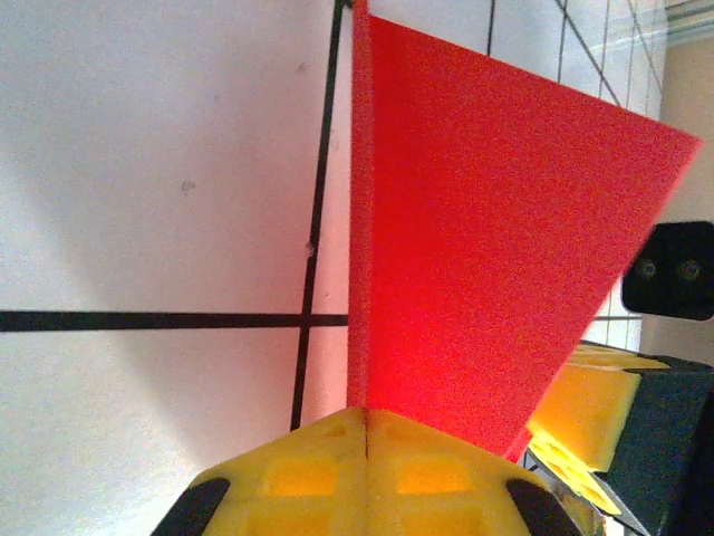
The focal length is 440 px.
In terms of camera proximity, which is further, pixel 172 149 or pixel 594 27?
pixel 594 27

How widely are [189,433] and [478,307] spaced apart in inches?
3.20

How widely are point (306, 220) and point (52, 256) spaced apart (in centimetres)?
6.5

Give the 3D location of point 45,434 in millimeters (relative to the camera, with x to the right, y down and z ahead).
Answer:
(-60, 32, 84)

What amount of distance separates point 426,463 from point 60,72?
97mm

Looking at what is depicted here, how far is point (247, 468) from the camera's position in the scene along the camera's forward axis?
0.067 metres

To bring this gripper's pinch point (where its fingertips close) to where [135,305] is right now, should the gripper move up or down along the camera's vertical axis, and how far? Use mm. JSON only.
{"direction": "up", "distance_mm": 27}

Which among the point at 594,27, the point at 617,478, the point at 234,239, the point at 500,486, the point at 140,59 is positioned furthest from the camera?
the point at 594,27

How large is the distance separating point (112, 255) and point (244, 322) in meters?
0.037

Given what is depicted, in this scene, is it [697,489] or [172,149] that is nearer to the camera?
[172,149]

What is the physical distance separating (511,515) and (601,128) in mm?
106

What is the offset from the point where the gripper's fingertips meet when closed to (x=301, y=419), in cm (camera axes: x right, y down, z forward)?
(-1.8, 1.1, 4.0)

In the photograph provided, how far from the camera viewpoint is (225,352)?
113 mm

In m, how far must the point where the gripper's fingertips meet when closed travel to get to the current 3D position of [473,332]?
0.045

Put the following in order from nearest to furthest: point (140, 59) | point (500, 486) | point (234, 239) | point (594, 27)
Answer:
point (500, 486), point (140, 59), point (234, 239), point (594, 27)

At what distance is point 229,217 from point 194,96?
0.095ft

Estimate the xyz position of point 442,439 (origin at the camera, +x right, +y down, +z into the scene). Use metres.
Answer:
(0.015, 0.029, 0.077)

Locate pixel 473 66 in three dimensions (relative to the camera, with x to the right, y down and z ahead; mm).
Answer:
(32, -56, 120)

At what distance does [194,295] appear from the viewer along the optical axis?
105 millimetres

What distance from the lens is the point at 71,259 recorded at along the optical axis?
8.6cm

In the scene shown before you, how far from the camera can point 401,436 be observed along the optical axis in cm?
7.8

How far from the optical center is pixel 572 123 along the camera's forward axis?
0.396ft

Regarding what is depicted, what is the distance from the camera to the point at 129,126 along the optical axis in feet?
0.302

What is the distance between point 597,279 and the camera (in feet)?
0.403

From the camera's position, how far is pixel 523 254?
122 millimetres

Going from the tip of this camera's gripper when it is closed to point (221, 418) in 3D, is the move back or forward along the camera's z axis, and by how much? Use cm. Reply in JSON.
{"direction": "forward", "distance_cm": 1.9}

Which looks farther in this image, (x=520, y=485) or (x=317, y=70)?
(x=317, y=70)
